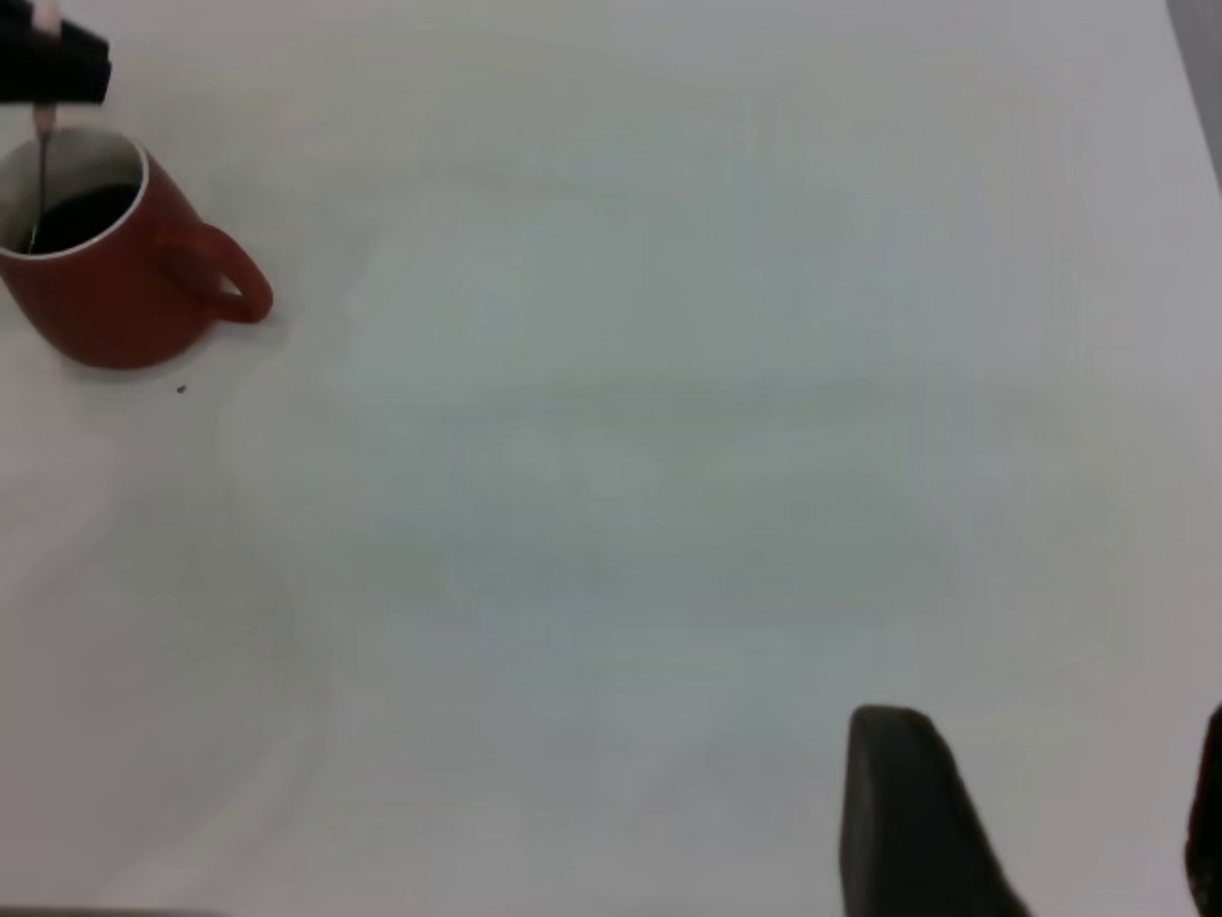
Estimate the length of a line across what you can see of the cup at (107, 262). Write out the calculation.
Physical size ≈ 9.5 cm
Endpoints: (39, 330), (180, 191)
Apparent size = √((180 - 39)² + (330 - 191)²) = 198 px
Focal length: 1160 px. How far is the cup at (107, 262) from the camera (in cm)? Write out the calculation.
Depth = focal length × physical size / apparent size = 1160 × 9.5 / 198 = 55.7 cm
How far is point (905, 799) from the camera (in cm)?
10.2
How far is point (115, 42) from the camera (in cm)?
72.6
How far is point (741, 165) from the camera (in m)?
0.66
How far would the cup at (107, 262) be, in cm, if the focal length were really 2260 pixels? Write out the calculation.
Depth = focal length × physical size / apparent size = 2260 × 9.5 / 198 = 108.4 cm
